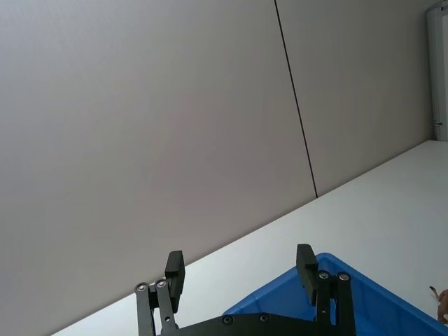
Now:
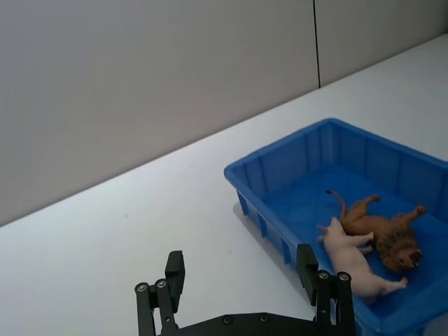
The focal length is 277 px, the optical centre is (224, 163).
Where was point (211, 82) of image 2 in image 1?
[212, 203]
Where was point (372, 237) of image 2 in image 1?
out of view
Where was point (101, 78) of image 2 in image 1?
[108, 209]
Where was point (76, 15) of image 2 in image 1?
[90, 158]
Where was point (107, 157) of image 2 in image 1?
[109, 282]
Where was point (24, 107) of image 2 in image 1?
[34, 242]
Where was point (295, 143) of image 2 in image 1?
[292, 284]
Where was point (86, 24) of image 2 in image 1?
[98, 165]
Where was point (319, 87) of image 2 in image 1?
[316, 196]
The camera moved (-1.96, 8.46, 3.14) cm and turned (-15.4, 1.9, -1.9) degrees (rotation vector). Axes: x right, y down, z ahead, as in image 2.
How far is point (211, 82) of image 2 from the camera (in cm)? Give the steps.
Same point in image 1: (212, 203)
Lens distortion: small
Without the rotation = (212, 203) rotated by (15.4, -1.9, 1.9) degrees = (203, 128)
Parallax in y = 128 − 82 = 46 px
Pixels from centre = 128 − 163 = -35 px
Depth = (focal length × move down − pixels from centre × move ahead) / parallax = (277 × 8.46 − (-35) × 3.14) / 46 = (2343.42 − (-109.9)) / 46 = 2453.32 / 46 = 53.3 cm
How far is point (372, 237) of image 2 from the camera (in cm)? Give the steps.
Same point in image 1: out of view, so can't triangulate
Depth ≈ 26.6 cm
